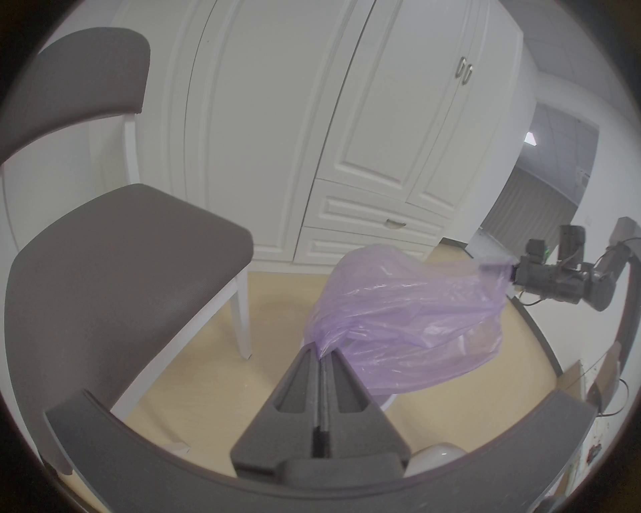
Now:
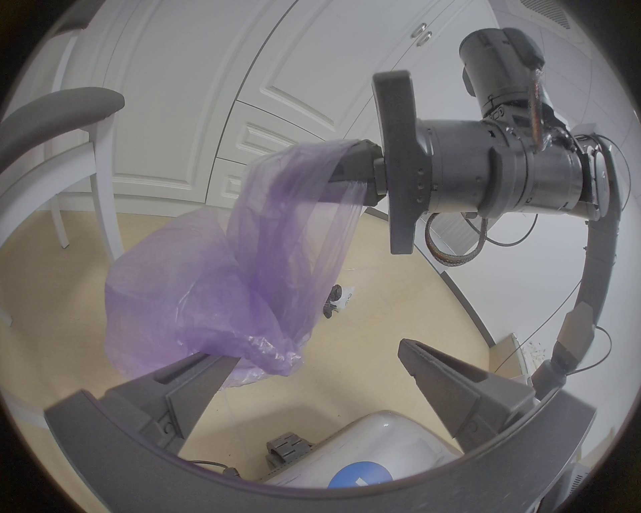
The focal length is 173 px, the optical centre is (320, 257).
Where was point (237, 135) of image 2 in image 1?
[319, 207]
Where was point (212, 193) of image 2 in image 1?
[299, 254]
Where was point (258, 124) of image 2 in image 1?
[336, 195]
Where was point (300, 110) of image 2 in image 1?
[371, 177]
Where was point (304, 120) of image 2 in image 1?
[375, 185]
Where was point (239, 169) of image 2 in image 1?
[323, 233]
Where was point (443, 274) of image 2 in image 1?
[514, 298]
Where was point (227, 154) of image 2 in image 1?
[312, 222]
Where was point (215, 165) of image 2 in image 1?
[302, 232]
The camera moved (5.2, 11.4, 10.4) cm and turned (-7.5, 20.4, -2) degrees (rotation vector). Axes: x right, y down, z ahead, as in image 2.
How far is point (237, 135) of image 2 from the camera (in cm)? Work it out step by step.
Same point in image 1: (319, 207)
Lens distortion: too large to triangulate
Depth by eye ~ 42.6 cm
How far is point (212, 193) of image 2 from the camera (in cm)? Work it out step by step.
Same point in image 1: (299, 254)
Lens distortion: too large to triangulate
Depth by eye ~ 53.0 cm
